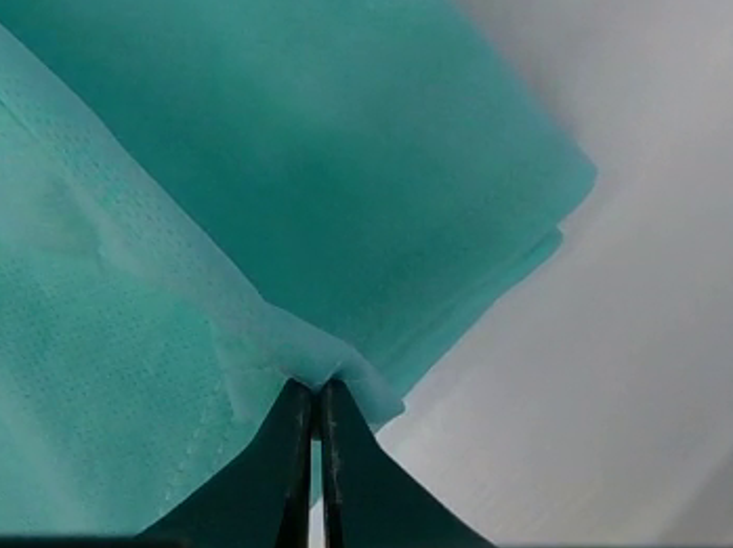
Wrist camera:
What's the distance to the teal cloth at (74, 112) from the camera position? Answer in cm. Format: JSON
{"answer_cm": 17.2}

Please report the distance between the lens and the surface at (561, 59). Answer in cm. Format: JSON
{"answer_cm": 19.5}

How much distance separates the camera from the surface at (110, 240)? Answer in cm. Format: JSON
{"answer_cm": 17.6}

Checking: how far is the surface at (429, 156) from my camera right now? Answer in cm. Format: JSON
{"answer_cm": 19.1}

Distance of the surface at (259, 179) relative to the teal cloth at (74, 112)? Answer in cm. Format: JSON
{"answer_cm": 4.2}

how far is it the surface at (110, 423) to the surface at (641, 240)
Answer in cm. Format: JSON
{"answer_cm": 13.5}

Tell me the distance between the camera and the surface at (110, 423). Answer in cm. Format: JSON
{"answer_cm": 18.6}

